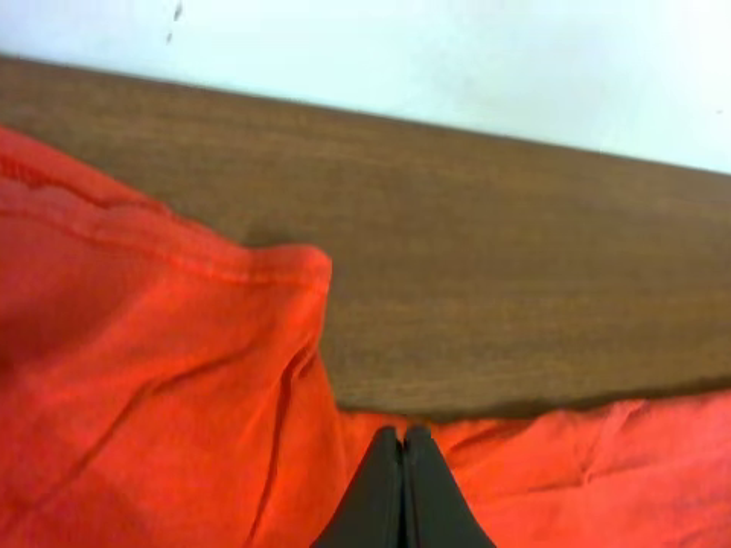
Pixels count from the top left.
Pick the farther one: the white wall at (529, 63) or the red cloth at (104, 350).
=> the white wall
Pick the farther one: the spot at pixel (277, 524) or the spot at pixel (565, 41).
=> the spot at pixel (565, 41)
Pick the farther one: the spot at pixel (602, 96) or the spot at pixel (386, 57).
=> the spot at pixel (602, 96)
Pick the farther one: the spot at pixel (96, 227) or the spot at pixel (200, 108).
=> the spot at pixel (200, 108)
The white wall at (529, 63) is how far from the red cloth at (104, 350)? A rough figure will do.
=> 19 centimeters
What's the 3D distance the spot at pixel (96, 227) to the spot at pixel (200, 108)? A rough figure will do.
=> 6 centimeters
